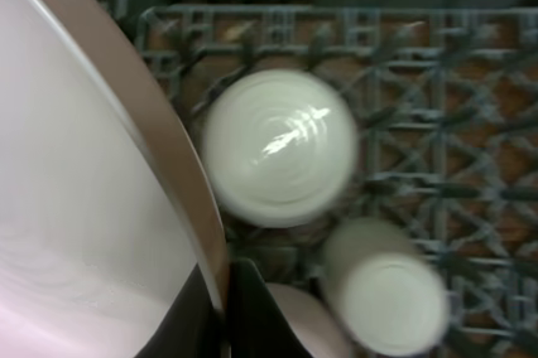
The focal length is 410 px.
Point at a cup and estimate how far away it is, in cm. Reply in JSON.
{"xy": [383, 284], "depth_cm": 22.5}
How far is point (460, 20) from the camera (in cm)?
33.2
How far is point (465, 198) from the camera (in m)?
0.320
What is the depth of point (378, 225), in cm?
30.5
